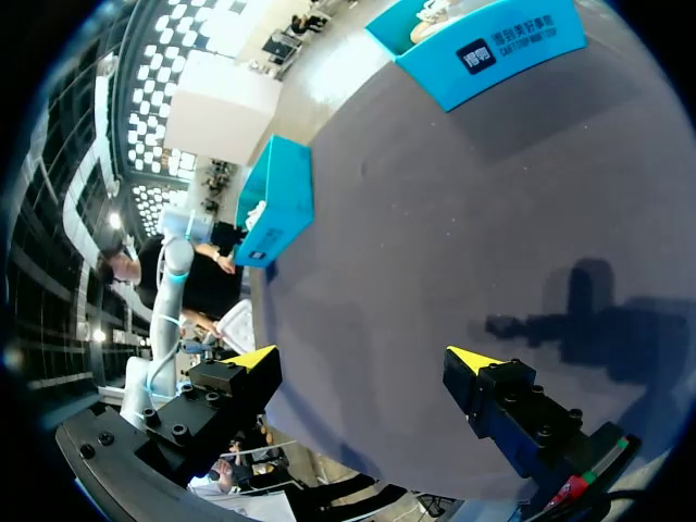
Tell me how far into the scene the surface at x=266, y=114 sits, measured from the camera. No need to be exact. 430 centimetres
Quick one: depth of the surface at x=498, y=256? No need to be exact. 25 centimetres
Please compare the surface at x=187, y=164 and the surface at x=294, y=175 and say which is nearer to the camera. the surface at x=294, y=175
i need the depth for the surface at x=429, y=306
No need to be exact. 32 centimetres
